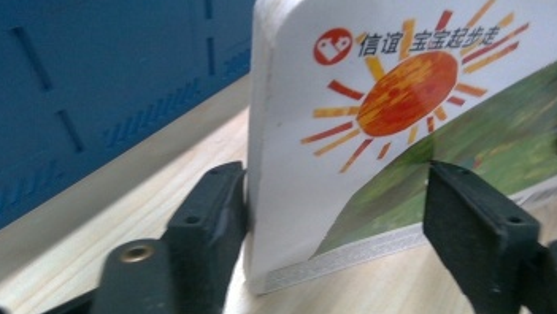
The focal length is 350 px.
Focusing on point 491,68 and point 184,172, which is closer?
point 491,68

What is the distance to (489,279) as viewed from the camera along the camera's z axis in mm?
69

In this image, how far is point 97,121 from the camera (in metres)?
0.161

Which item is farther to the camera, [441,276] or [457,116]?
[441,276]

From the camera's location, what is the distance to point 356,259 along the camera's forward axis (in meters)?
0.154

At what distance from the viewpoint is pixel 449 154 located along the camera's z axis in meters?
0.101

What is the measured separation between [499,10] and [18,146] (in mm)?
165

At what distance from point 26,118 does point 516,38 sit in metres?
0.162

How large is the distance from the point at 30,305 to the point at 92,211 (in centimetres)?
4.3

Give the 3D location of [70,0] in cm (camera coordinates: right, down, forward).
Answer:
(-7.1, -5.4, 12.4)

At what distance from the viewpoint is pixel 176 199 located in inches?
6.78

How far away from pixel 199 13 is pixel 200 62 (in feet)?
0.091

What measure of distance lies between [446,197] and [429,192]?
0.035ft

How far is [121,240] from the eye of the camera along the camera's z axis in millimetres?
156

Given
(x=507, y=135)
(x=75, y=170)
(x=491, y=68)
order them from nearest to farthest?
1. (x=491, y=68)
2. (x=507, y=135)
3. (x=75, y=170)

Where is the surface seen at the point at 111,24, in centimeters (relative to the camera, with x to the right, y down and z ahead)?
(-6.5, -5.2, 14.0)

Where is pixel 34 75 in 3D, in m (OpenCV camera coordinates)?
(-0.087, -0.029, 0.130)

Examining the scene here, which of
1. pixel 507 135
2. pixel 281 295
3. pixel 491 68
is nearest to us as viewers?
pixel 491 68

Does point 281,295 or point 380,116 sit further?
point 281,295

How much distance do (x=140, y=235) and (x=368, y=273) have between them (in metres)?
0.106

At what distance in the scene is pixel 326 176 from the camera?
0.303ft

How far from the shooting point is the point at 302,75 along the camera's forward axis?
2.58 inches

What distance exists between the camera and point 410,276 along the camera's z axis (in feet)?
0.517
